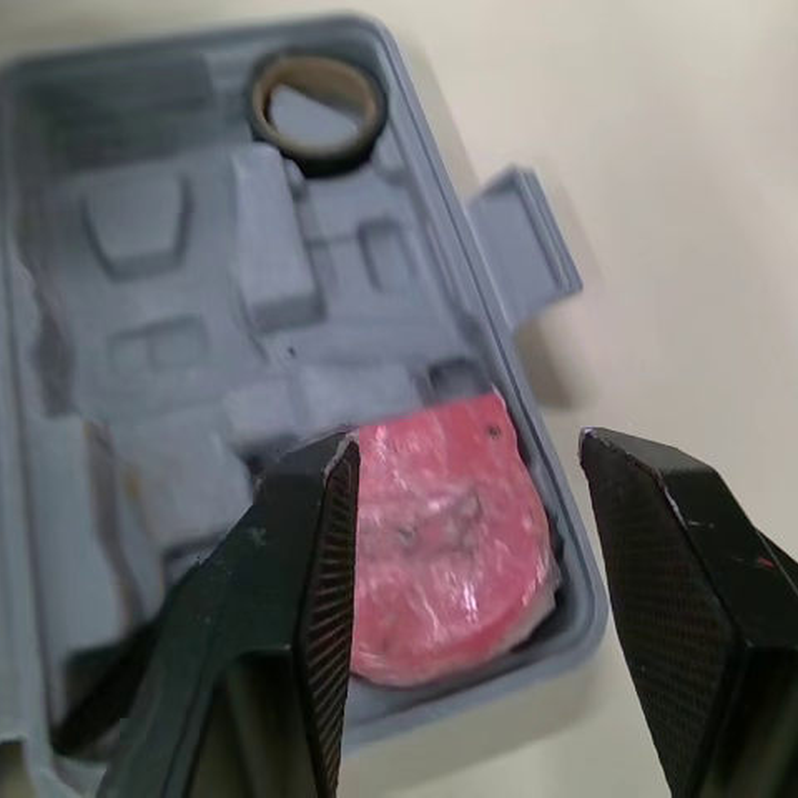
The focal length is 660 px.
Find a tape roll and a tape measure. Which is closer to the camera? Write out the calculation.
Tape roll: at (318, 75), depth ≈ 20.2 cm
Tape measure: at (436, 549), depth ≈ 14.3 cm
Depths: 14.3 < 20.2
Closer: tape measure
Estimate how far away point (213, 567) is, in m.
0.067
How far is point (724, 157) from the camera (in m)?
0.226
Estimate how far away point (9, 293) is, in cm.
16.2
